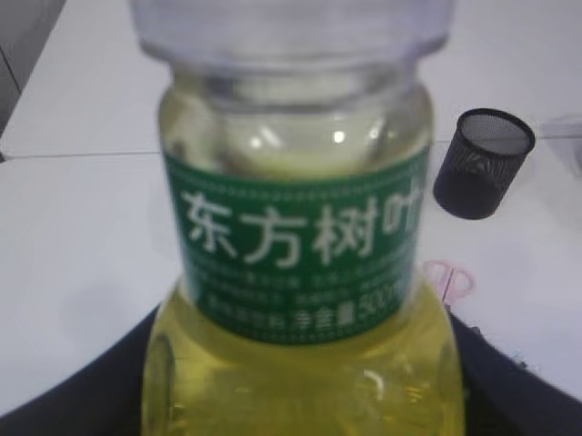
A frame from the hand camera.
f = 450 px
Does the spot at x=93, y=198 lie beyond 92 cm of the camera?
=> No
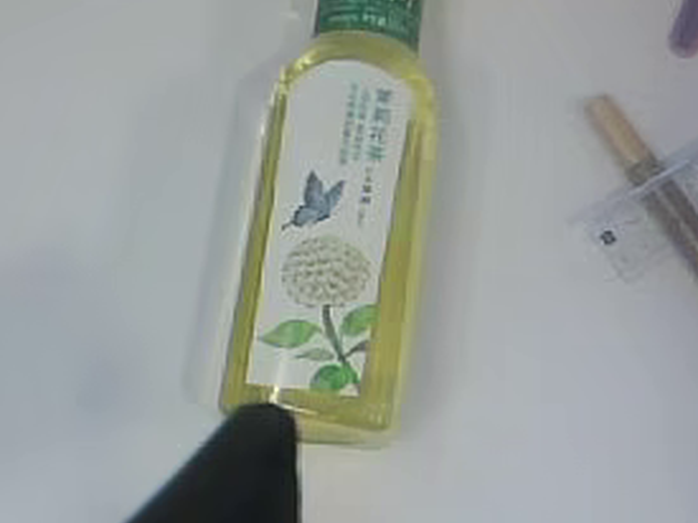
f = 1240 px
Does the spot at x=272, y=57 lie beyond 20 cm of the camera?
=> Yes
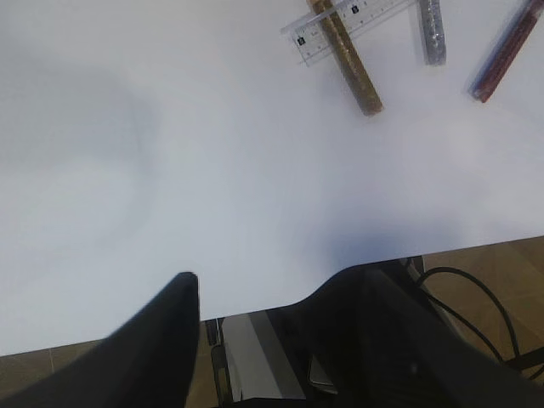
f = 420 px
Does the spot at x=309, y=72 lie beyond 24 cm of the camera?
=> Yes
